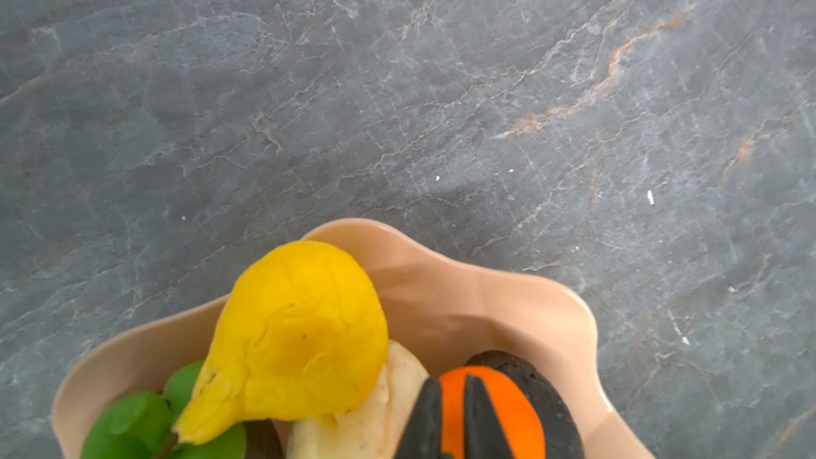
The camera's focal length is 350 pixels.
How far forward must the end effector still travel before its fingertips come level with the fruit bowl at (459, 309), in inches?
2.6 inches
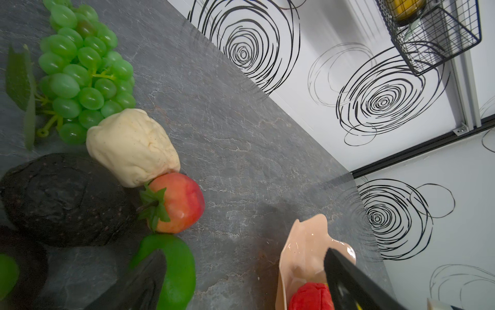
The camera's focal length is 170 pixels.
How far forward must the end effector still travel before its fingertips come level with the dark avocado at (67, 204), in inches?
1.2 inches
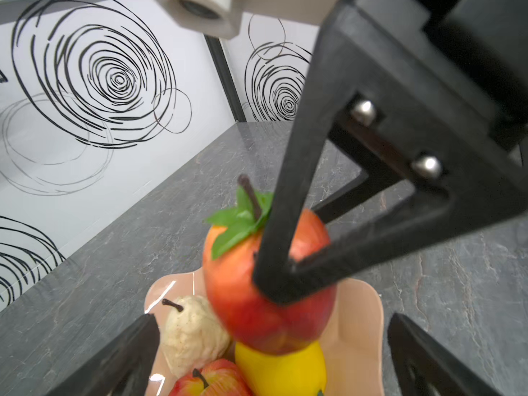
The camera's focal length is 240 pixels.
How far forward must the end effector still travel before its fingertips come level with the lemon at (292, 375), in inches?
1.6 inches
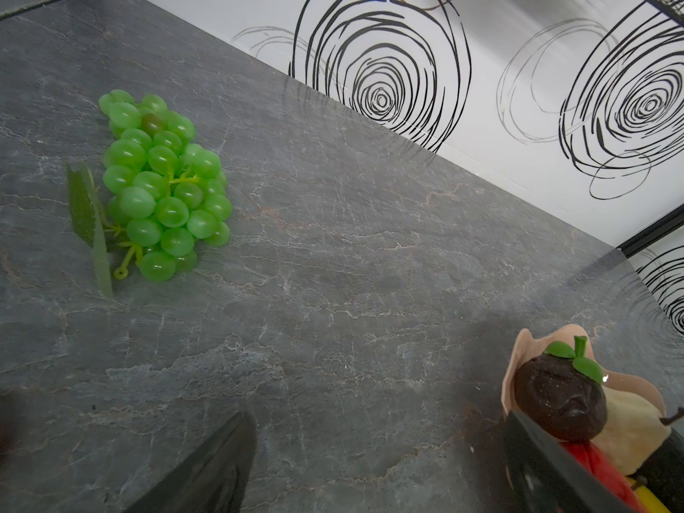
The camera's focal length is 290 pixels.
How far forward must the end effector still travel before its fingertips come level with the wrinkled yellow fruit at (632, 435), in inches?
2.9 inches
